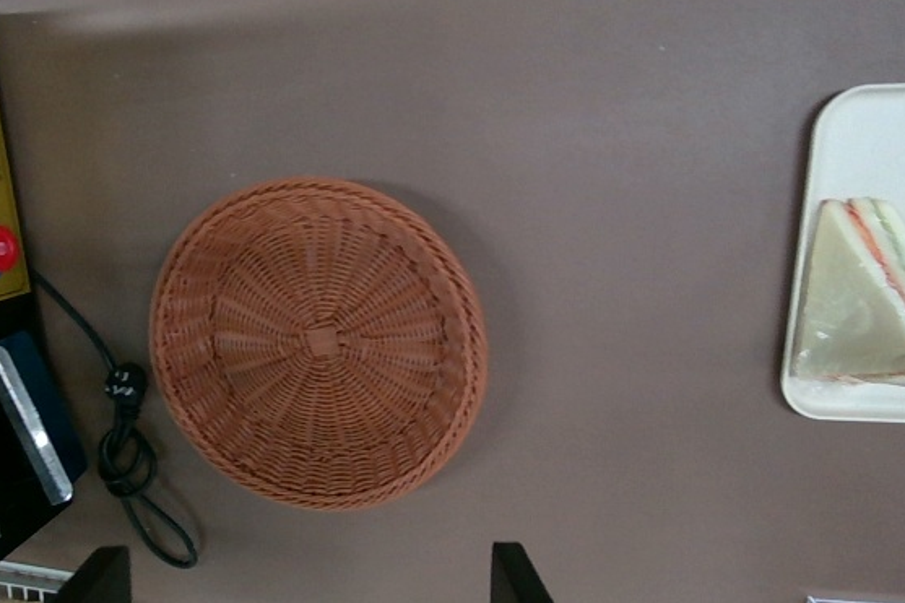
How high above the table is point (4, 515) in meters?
0.101 m.
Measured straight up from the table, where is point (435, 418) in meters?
0.036 m.
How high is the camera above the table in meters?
0.544 m.
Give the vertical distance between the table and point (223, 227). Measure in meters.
0.043 m.
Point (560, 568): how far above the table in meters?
0.000 m.
